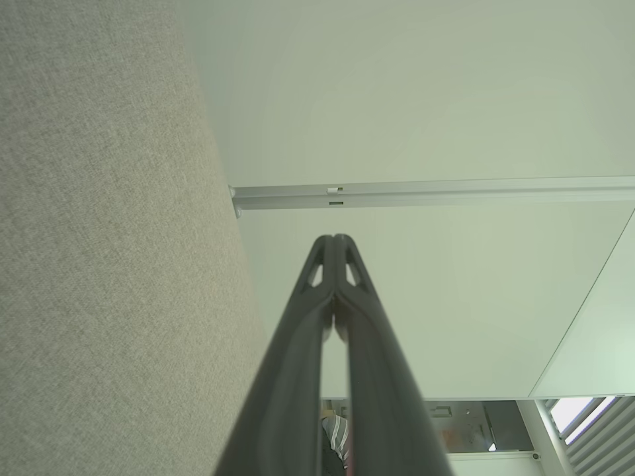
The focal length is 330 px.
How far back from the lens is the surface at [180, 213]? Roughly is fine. The surface at [180, 213] lies at roughly 27 cm from the camera.
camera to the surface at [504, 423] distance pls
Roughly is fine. From where the picture was taken, the surface at [504, 423] is about 318 cm away.
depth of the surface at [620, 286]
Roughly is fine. Measured from the camera, the surface at [620, 286] is 83 cm away.
